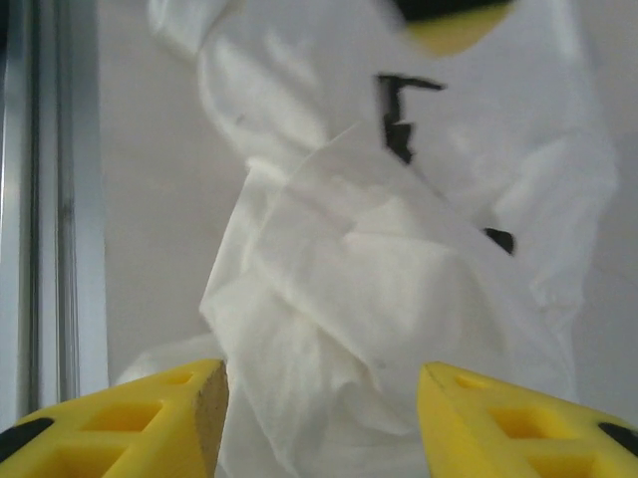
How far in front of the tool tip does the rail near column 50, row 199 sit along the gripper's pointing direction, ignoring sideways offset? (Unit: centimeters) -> Estimated 12.9 cm.
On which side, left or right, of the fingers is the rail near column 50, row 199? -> Left!
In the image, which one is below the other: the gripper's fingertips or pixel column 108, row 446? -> In the image, pixel column 108, row 446 is below the gripper's fingertips.
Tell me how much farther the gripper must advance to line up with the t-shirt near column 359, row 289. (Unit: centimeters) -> Roughly 5.6 cm.
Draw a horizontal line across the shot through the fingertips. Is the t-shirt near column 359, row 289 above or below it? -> In the shot, the t-shirt near column 359, row 289 is above the fingertips.
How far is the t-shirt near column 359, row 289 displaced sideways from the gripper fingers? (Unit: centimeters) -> About 1.4 cm to the right.
